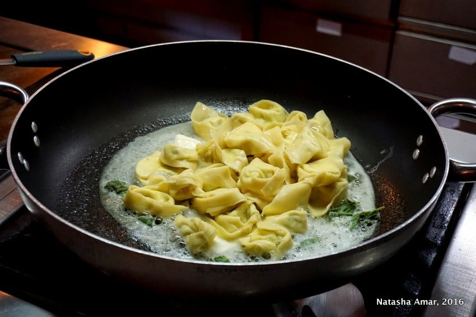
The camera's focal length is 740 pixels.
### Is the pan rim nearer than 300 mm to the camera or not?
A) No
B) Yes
A)

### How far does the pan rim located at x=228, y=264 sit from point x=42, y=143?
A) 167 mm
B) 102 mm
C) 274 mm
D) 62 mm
C)

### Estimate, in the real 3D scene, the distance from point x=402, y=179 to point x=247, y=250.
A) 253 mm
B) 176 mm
B)

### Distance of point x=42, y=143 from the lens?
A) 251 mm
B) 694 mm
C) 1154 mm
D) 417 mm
B)

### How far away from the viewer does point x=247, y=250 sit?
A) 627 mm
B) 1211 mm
A)

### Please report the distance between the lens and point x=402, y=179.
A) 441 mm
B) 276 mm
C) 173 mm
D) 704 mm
D)

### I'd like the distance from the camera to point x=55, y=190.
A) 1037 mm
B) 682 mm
B)

